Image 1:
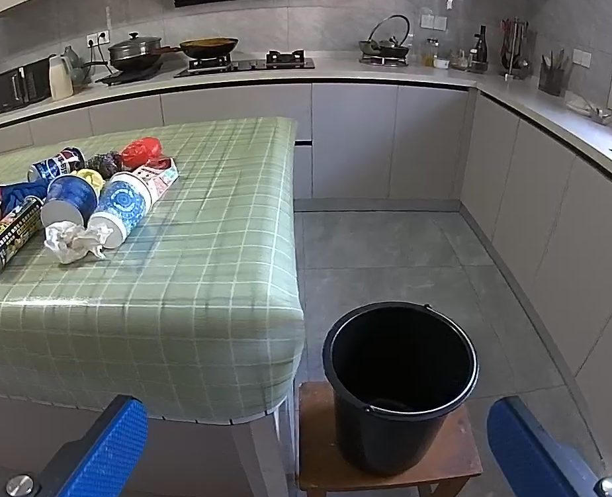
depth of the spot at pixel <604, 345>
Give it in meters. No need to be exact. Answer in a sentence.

The distance from the camera to the spot at pixel <604, 345> is 1.02 m.

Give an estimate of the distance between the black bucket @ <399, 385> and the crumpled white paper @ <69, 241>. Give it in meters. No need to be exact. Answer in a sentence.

In the real scene, the black bucket @ <399, 385> and the crumpled white paper @ <69, 241> are separated by 0.62 m, point to point.

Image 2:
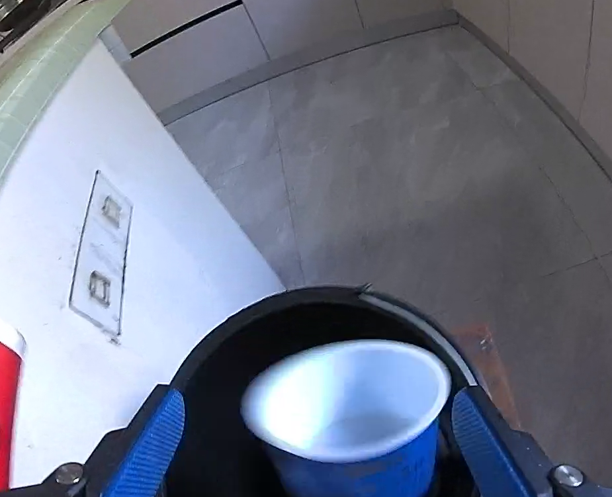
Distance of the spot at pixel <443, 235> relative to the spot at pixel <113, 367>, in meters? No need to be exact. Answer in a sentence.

The spot at pixel <113, 367> and the spot at pixel <443, 235> are 0.89 m apart.

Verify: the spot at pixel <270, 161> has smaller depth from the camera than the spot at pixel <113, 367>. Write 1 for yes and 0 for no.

0

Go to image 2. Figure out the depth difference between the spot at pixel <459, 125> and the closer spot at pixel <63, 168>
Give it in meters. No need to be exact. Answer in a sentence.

Seen from the camera, the spot at pixel <459, 125> lies further off than the spot at pixel <63, 168> by about 0.86 m.

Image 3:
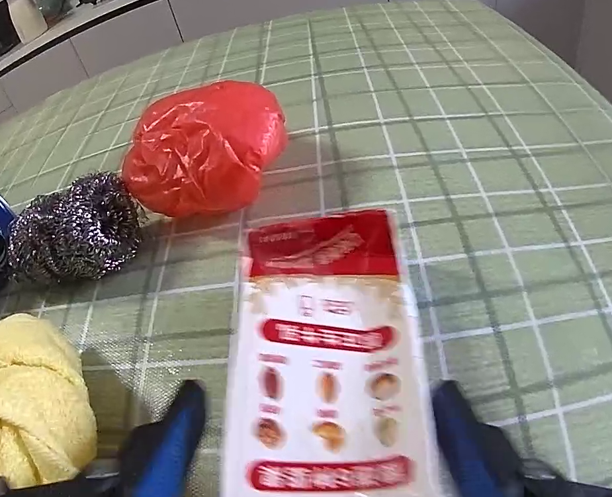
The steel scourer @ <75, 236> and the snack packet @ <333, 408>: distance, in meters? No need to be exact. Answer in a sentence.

The direct distance between the steel scourer @ <75, 236> and the snack packet @ <333, 408> works out to 0.12 m.

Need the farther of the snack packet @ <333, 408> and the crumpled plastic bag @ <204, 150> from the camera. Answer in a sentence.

Of the snack packet @ <333, 408> and the crumpled plastic bag @ <204, 150>, the camera is farther from the crumpled plastic bag.

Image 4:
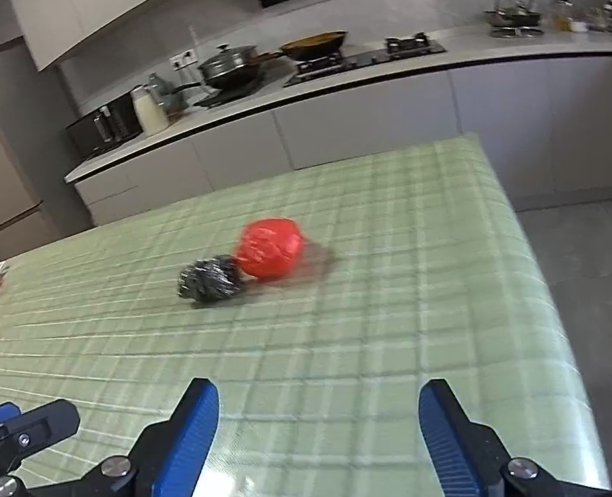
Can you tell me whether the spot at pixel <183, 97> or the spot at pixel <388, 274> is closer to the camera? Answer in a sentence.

Out of the spot at pixel <183, 97> and the spot at pixel <388, 274>, closest to the camera is the spot at pixel <388, 274>.

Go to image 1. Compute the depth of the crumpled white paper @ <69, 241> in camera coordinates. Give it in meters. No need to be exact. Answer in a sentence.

The camera sees the crumpled white paper @ <69, 241> at a depth of 0.45 m.

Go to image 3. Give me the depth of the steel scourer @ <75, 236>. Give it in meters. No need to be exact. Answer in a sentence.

The depth at the steel scourer @ <75, 236> is 0.15 m.

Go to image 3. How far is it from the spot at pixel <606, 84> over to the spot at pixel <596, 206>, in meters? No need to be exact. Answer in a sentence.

The vector from the spot at pixel <606, 84> to the spot at pixel <596, 206> has a length of 1.66 m.

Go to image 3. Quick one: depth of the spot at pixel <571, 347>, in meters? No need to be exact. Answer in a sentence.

Relative to the camera, the spot at pixel <571, 347> sits at a depth of 0.12 m.

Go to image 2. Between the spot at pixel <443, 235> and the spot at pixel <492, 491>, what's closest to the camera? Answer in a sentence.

Between the spot at pixel <443, 235> and the spot at pixel <492, 491>, the one that comes first in depth is the spot at pixel <492, 491>.

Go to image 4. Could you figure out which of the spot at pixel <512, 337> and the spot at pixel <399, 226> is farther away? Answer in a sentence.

Of the spot at pixel <512, 337> and the spot at pixel <399, 226>, the one with the larger depth is the spot at pixel <399, 226>.

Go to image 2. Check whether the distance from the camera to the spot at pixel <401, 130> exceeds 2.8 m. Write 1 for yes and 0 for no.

0

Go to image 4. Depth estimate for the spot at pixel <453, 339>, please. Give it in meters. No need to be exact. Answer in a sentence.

The spot at pixel <453, 339> appears at a camera distance of 0.29 m.

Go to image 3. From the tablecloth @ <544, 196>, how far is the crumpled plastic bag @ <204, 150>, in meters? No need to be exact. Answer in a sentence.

Measured in 3D, the distance from the tablecloth @ <544, 196> to the crumpled plastic bag @ <204, 150> is 0.15 m.

